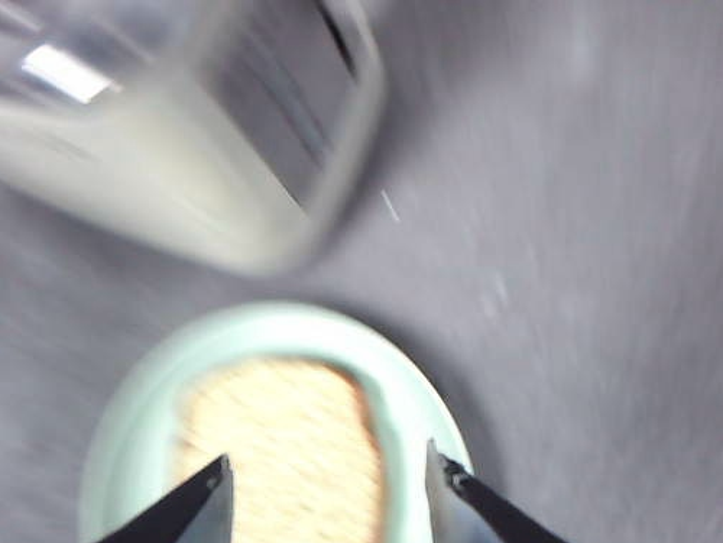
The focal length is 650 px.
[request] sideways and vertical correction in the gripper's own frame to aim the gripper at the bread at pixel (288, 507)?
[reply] left 0.023 m, down 0.115 m
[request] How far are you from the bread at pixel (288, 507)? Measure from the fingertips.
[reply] 0.200 m
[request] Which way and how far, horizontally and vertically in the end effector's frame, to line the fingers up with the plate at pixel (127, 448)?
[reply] left 0.111 m, down 0.106 m
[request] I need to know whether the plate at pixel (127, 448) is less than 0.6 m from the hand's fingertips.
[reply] yes
